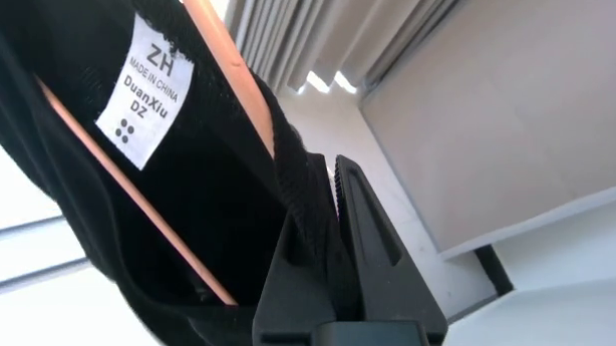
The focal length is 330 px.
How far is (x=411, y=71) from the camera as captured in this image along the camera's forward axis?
125.4 centimetres

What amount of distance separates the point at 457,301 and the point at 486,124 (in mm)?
692

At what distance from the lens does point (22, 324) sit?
0.767m

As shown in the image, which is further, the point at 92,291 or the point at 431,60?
the point at 431,60

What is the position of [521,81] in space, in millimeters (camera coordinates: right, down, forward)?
(633, -271, 963)

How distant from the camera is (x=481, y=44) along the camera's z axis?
1037 millimetres

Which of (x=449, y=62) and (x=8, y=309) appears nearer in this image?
(x=8, y=309)

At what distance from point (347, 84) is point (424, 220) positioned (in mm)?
693

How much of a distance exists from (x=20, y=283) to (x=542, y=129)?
1477mm

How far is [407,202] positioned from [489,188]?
340 millimetres

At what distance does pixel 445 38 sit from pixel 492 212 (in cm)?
61.9

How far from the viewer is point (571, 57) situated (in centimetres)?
86.2

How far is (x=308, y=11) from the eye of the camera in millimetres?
975

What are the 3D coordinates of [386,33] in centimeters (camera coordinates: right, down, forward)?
(30.0, -52.9, 123.3)

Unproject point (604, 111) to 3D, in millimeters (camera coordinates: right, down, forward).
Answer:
(760, -157, 832)

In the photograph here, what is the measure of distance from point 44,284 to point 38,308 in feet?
0.190

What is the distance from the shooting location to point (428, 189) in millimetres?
1280

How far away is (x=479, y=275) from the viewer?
1346 millimetres

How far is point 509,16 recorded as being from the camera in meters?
0.962

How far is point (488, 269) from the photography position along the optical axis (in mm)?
1351

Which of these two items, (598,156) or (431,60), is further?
(431,60)
